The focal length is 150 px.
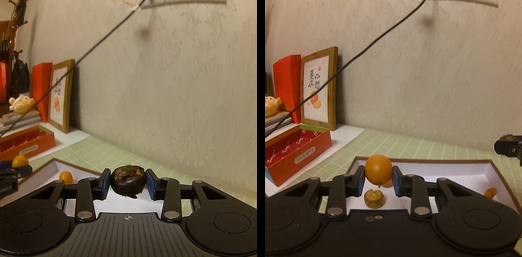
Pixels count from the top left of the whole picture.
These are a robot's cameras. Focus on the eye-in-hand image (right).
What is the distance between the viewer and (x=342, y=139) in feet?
1.63

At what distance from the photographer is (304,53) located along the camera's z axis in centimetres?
60.3

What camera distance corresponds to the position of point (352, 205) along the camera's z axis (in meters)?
0.24

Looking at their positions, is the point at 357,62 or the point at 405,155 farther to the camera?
the point at 357,62

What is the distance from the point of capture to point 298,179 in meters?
0.29

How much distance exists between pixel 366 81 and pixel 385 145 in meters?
0.26

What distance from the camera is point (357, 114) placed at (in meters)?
0.60

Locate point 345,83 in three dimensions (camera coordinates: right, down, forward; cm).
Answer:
(-19.7, -19.0, 56.9)

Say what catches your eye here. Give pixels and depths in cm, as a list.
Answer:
- white tray (462, 174): 31.6 cm
- orange (379, 172): 13.7 cm
- open red box (291, 156): 29.8 cm

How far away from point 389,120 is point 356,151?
190mm

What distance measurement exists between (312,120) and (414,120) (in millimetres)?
464

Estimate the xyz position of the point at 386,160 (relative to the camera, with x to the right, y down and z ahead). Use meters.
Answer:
(-0.007, 0.033, 0.148)

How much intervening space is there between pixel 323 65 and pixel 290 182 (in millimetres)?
467

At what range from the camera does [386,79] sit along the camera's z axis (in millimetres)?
499

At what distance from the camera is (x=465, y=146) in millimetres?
466

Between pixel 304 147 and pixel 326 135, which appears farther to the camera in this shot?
pixel 326 135

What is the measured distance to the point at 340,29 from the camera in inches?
19.01

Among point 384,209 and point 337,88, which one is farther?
point 337,88
